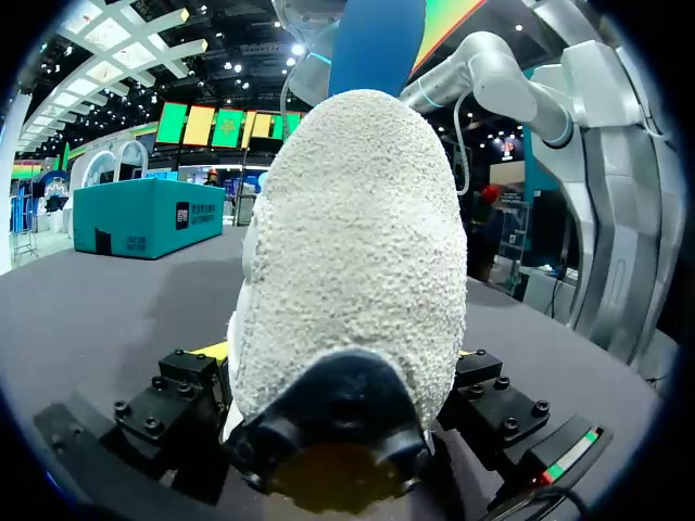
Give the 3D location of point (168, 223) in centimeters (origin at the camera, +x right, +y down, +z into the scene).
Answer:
(-31.5, -6.8, 33.4)

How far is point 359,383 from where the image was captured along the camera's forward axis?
0.146 feet

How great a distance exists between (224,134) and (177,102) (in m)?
1.780

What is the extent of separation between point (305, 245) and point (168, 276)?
0.296 m

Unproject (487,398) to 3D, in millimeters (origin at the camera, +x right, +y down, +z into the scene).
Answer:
(46, 43, 51)

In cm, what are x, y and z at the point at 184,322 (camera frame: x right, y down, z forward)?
(-13.1, 5.3, 15.6)

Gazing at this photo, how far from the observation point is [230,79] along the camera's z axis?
3705mm

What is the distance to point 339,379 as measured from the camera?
45 millimetres

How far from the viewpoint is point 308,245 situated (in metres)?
0.054

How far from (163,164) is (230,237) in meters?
5.819

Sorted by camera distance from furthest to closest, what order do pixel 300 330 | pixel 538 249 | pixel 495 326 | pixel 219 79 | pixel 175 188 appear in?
1. pixel 219 79
2. pixel 538 249
3. pixel 175 188
4. pixel 495 326
5. pixel 300 330

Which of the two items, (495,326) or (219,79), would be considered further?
(219,79)

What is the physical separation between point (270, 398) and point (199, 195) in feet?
1.770

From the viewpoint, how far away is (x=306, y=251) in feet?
0.175

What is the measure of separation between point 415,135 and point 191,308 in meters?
0.221

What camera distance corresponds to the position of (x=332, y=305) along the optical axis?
50 mm

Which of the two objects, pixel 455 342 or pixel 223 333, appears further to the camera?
pixel 223 333

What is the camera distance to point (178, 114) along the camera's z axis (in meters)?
3.729

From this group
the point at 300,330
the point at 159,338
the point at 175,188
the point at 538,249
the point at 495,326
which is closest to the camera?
the point at 300,330

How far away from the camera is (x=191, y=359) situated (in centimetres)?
6.4

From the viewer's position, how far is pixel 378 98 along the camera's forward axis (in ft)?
0.198

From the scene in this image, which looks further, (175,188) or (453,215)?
(175,188)

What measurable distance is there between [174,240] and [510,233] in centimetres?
247.3
